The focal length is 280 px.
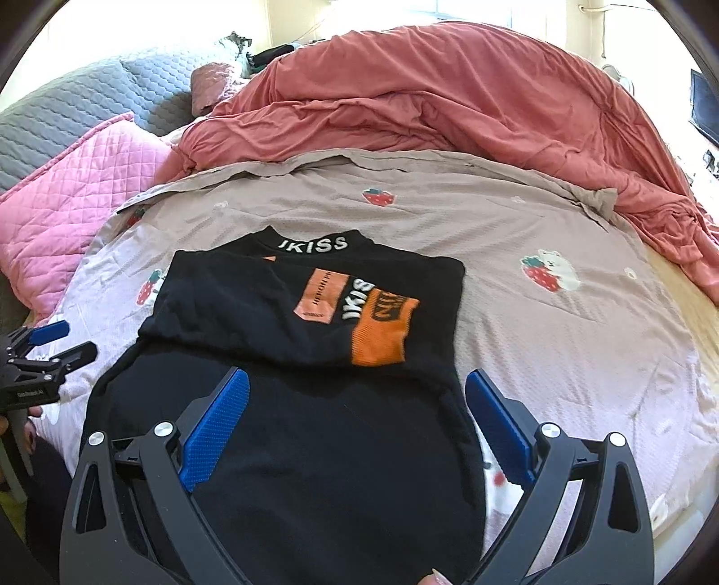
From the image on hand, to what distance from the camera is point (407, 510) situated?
0.15m

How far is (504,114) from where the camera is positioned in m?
0.49

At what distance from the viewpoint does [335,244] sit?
0.36 metres

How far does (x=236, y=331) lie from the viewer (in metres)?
0.26

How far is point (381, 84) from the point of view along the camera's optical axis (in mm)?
487

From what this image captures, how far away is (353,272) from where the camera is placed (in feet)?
1.06

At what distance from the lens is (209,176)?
1.704 ft

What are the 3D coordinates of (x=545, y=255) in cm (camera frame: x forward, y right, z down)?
(34.0, 28.2, -6.0)

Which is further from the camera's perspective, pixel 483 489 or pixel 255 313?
pixel 255 313

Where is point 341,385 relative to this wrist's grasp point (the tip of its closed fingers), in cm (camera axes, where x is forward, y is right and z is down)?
(10.4, -1.5, 4.2)

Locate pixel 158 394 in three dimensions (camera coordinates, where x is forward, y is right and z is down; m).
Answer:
(0.209, -0.197, 0.098)

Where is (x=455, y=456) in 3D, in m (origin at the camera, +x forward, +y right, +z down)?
(0.182, 0.078, 0.128)

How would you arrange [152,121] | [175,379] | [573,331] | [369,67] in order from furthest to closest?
[152,121]
[369,67]
[573,331]
[175,379]

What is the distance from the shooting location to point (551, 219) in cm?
40.9

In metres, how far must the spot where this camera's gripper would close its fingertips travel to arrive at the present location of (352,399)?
0.11

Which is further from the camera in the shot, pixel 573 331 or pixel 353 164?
pixel 353 164

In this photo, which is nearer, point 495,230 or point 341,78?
point 495,230

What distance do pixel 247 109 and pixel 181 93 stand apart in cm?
62.3

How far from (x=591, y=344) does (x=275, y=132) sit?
0.70 metres

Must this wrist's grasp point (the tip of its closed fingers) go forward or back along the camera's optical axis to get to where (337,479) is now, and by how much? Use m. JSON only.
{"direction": "forward", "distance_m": 0.044}

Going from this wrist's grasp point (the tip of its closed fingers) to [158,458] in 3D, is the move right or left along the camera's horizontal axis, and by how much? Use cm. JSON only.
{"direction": "left", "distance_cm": 5.6}

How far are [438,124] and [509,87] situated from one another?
0.23 metres

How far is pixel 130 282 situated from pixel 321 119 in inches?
20.57

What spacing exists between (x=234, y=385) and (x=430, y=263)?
10.30 inches

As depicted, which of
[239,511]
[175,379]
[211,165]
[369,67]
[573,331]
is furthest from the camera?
[211,165]

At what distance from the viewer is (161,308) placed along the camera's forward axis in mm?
280

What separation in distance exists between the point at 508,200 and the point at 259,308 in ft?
1.55
